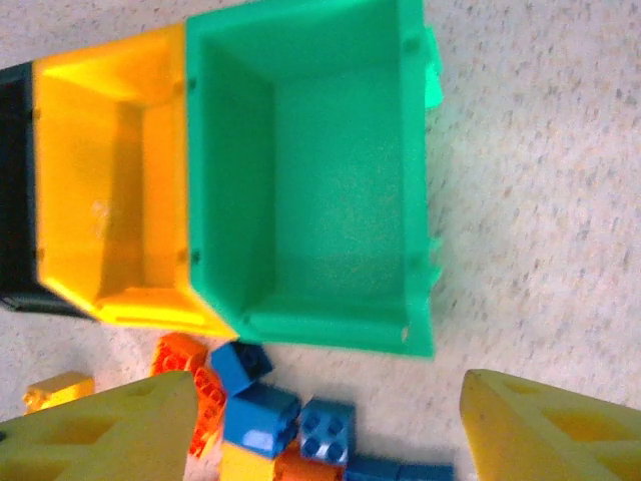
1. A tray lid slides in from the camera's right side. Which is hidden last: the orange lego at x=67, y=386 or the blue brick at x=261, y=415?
the orange lego
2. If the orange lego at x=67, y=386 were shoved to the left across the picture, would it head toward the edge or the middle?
the edge
